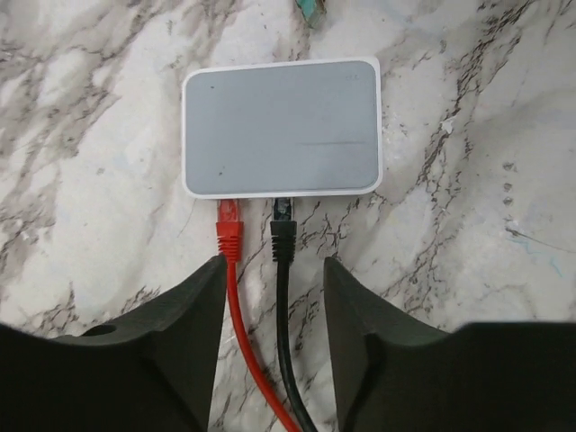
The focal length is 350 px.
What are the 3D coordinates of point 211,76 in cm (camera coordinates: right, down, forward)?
(-4.2, -7.6, 18.5)

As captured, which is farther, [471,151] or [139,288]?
[139,288]

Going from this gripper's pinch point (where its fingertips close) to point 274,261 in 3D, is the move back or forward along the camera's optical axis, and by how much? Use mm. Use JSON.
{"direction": "forward", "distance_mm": 39}

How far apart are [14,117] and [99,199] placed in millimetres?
82

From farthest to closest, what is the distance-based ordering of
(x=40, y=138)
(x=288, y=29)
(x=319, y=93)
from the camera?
(x=40, y=138) > (x=288, y=29) > (x=319, y=93)

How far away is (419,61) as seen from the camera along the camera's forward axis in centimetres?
19.2

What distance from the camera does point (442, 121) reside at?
0.190 metres

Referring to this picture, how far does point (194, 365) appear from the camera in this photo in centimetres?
10.0

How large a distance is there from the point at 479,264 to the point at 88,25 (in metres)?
0.273

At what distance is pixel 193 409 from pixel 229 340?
0.106 metres

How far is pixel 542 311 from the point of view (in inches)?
7.11

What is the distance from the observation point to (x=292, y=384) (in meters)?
0.183

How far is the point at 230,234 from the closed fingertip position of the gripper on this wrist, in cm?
4.8

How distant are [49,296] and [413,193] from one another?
0.229 m

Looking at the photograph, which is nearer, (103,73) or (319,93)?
(319,93)

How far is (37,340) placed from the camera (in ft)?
0.136

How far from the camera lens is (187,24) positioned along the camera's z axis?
21.1cm

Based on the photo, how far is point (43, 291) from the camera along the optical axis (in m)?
0.220

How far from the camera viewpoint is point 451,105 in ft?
0.622

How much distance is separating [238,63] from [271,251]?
112 millimetres

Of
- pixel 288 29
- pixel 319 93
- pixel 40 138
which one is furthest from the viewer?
pixel 40 138

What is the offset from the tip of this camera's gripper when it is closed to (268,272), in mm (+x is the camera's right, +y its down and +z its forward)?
(-6, 11, 52)

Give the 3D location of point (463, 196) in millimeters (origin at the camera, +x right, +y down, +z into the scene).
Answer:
(92, -13, 187)

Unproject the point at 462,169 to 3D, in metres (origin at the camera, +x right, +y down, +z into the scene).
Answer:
(0.092, -0.027, 0.188)

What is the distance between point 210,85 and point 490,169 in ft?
0.507

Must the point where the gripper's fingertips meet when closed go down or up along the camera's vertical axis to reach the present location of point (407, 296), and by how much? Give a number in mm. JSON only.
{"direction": "down", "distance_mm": 22}

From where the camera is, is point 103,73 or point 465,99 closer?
point 465,99
